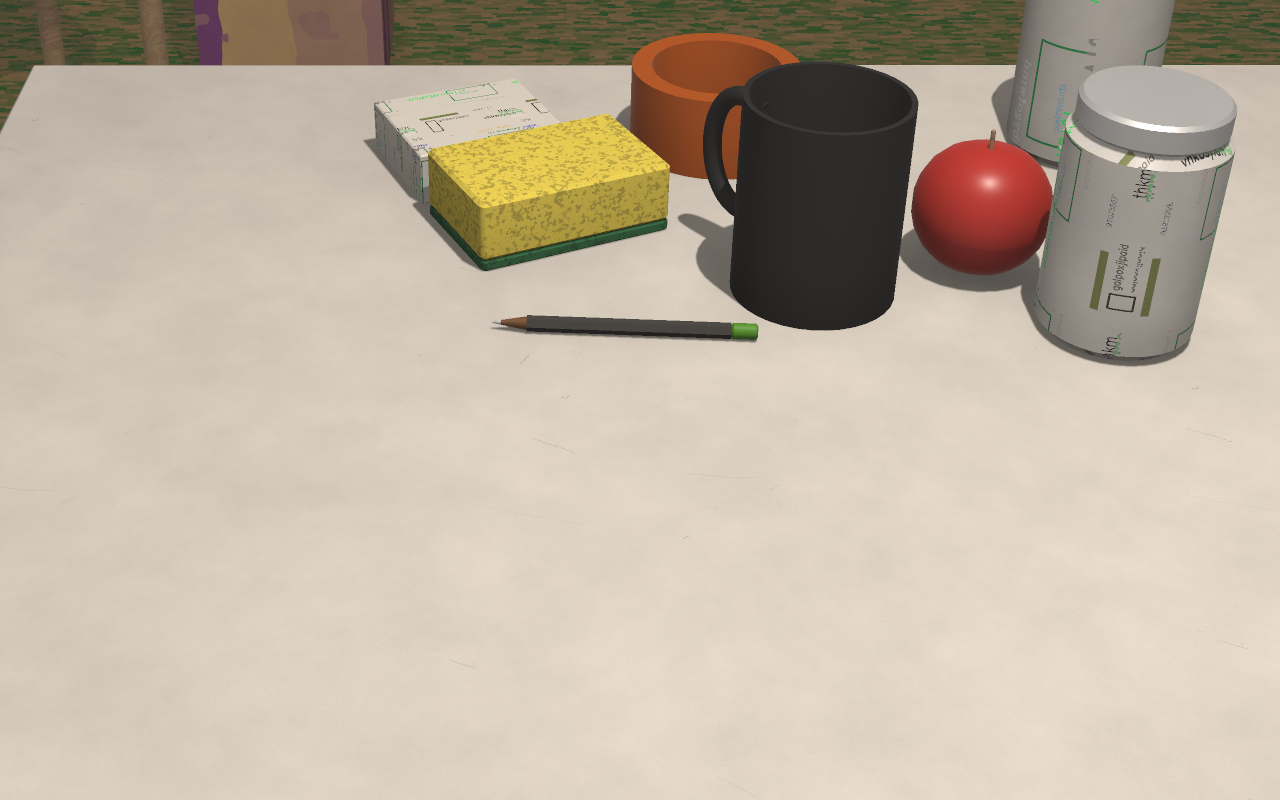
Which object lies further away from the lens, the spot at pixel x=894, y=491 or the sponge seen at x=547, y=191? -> The sponge seen at x=547, y=191
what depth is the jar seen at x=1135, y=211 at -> 84.0 centimeters
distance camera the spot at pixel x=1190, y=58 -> 285.2 centimeters
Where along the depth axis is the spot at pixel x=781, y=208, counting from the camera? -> 87.4 centimeters
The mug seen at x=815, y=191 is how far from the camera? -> 86.3 centimeters
